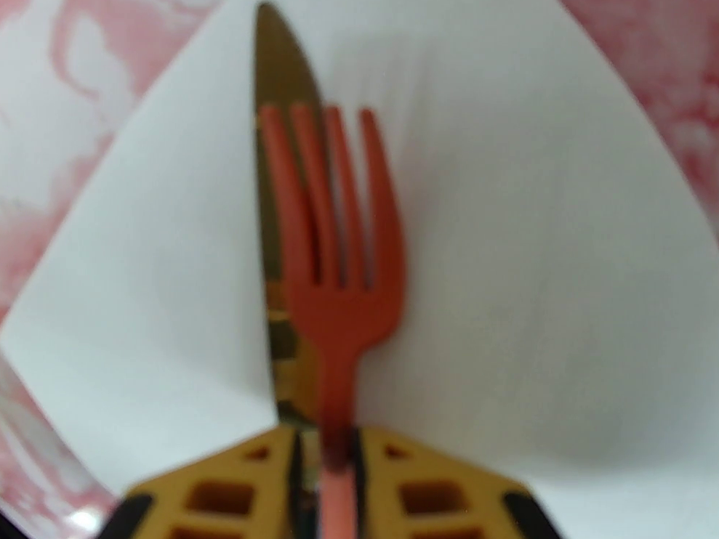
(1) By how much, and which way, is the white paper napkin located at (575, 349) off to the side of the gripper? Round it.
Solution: Close to 4 cm right.
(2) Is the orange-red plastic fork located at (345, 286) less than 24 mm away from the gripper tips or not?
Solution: Nope
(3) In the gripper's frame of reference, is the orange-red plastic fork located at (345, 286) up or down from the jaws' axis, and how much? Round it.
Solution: The gripper should go 3 cm up.
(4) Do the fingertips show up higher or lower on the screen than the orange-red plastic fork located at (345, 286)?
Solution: The fingertips are lower in the image.
